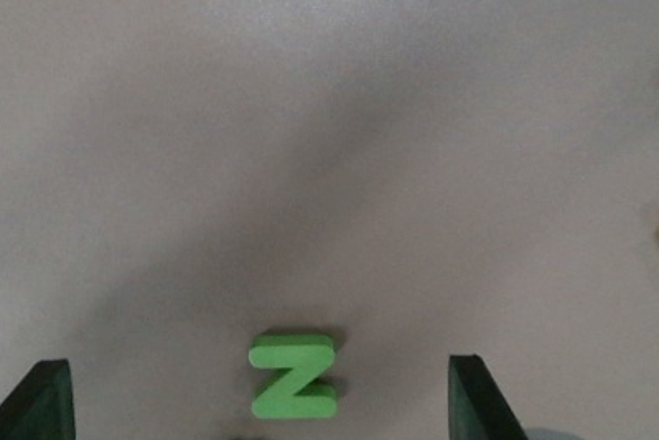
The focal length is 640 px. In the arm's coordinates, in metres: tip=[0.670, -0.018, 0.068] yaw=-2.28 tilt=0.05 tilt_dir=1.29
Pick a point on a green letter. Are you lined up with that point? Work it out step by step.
Green letter: pixel (290, 394)
Going straight down, the gripper lands at: (281, 271)
Offset right in the image ≈ 0.004 m
Offset up in the image ≈ -0.046 m
Image right, in the arm's axes = (cos(yaw), sin(yaw)) = (cos(-2.28), sin(-2.28)) = (-0.651, -0.759)
Image up, in the arm's axes = (-sin(yaw), cos(yaw)) = (0.759, -0.651)
Move = offset right × image right + offset up × image up = 0.004 × (-0.651, -0.759) + (-0.046) × (0.759, -0.651) = (-0.038, 0.027) m
Goal = tip + move = (0.670, -0.018) + (-0.038, 0.027) = (0.632, 0.009) m
Distance to move = √((-0.038)² + 0.027²) = 0.047 m
Lined up (within 0.02 m)? 0.047 ≥ 0.02, so no
